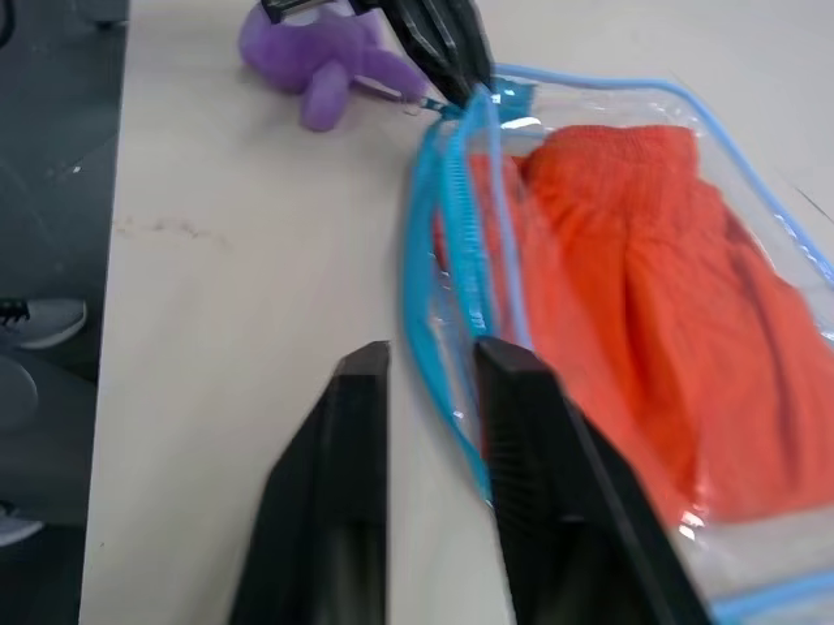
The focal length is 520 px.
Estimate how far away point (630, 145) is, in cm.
24.3
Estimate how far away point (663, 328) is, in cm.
19.4
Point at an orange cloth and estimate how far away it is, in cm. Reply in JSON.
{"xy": [670, 331], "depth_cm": 19.5}
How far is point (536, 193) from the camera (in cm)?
23.1
